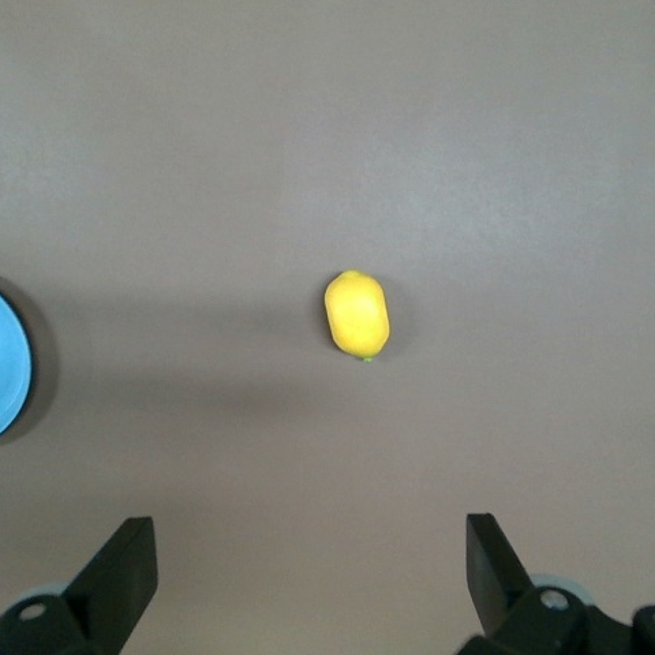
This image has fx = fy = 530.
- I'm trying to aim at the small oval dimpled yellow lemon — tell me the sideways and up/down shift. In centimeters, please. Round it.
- Translate 2 centimetres to the right and 5 centimetres up.
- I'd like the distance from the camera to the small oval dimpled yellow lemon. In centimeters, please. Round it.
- Maybe 48 centimetres.
